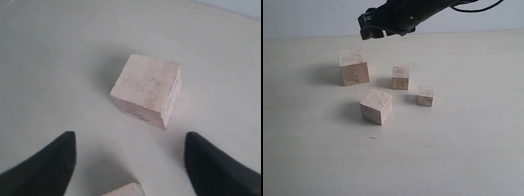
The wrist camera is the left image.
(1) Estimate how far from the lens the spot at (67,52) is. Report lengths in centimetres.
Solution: 44.3
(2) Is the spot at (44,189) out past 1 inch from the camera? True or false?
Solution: true
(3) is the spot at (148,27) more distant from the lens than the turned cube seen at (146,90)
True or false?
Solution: true
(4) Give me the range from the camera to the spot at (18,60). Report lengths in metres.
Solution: 0.466
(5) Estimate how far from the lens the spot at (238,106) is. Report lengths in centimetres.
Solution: 30.5
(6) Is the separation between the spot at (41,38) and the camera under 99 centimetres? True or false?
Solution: true
